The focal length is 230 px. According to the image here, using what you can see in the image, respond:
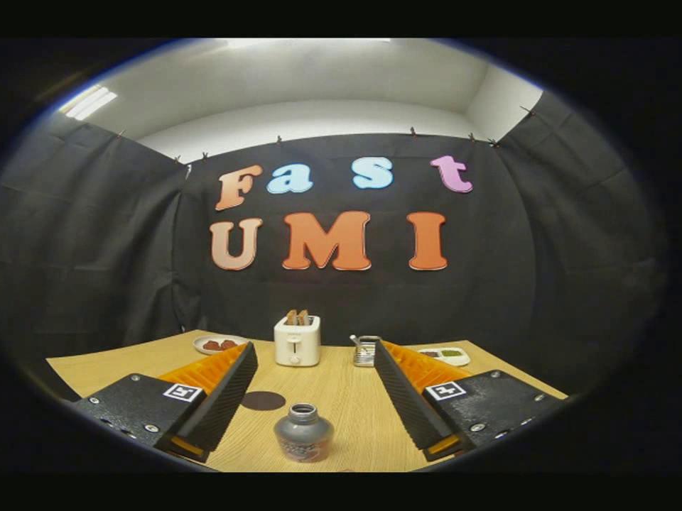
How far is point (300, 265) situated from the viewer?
944mm

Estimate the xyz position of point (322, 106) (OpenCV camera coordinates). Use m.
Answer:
(-0.083, -1.264, 1.370)

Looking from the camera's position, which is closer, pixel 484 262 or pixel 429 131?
pixel 484 262

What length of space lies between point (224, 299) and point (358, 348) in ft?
2.222

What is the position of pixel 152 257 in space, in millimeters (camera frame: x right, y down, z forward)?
(-911, -2, 862)

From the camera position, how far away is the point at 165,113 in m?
1.182

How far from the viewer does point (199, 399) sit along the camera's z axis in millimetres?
61

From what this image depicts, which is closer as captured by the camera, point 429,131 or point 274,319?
point 274,319

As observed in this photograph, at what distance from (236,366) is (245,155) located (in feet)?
4.043

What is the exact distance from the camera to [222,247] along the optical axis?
0.993m

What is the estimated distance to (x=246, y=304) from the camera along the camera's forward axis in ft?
3.132

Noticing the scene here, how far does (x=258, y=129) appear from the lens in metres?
1.341

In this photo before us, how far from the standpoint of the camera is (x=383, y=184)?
37.04 inches

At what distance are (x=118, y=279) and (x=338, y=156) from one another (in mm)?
1184

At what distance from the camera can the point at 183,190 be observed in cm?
106.2

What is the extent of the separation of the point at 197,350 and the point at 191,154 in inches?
62.16

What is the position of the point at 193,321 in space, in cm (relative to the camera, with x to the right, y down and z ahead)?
(-72.8, 37.7, 95.0)

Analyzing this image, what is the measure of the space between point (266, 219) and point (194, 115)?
158.6 cm

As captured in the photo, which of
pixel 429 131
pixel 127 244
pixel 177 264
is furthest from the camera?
pixel 429 131

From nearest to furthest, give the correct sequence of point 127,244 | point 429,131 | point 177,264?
point 127,244 → point 177,264 → point 429,131

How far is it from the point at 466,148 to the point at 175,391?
131.0cm

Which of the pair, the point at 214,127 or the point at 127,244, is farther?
the point at 214,127

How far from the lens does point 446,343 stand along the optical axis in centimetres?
82.7
